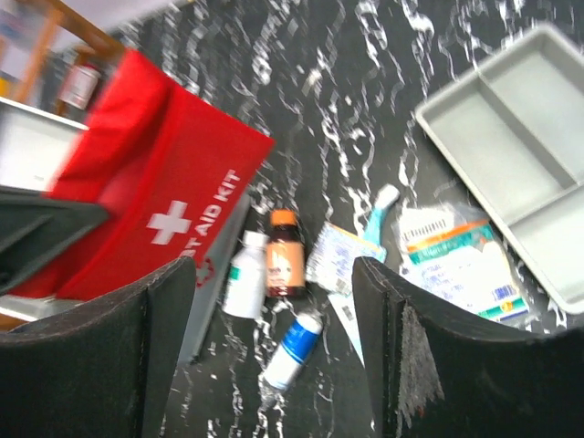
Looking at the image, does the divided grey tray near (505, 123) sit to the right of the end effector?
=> yes
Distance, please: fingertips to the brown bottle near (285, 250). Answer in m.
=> About 0.252 m from the brown bottle near (285, 250).
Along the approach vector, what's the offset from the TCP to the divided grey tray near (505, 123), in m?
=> About 0.222 m, forward only.
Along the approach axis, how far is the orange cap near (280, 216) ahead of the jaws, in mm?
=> 190 mm ahead.
